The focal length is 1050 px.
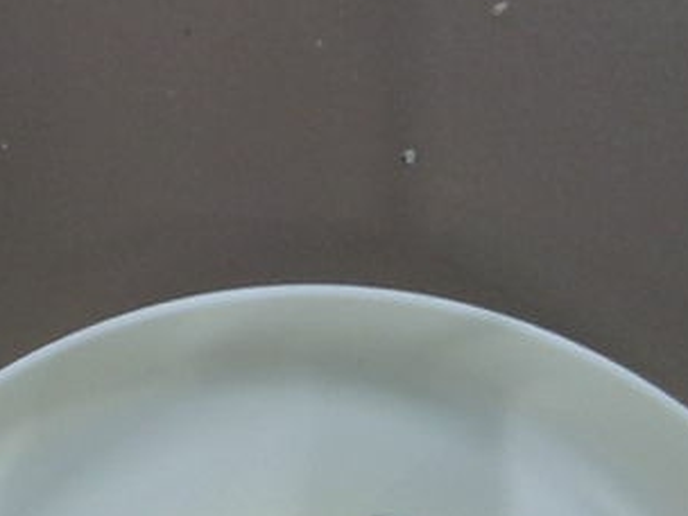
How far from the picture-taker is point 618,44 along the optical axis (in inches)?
7.49

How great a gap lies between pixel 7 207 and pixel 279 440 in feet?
0.201

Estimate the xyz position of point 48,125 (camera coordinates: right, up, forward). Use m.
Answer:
(-0.051, 0.023, 0.177)

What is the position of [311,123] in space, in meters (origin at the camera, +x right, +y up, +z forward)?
(-0.006, 0.023, 0.183)

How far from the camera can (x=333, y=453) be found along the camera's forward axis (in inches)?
6.55

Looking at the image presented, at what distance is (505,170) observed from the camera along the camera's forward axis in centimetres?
18.6

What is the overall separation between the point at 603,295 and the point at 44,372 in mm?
95

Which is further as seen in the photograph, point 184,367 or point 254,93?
point 254,93

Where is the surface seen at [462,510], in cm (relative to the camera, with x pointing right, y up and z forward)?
(1.8, -3.9, 16.8)

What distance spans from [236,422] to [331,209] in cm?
4.1

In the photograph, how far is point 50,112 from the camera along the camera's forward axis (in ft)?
0.582

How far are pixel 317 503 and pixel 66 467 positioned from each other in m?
0.040

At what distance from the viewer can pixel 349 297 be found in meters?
0.161

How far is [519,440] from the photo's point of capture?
0.552 ft

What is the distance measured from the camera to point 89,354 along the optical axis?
0.507 feet

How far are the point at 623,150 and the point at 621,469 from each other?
5.5 cm

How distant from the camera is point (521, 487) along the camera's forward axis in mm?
169

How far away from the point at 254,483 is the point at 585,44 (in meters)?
0.095

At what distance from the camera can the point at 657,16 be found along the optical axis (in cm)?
19.1

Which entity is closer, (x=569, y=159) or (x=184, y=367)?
(x=184, y=367)
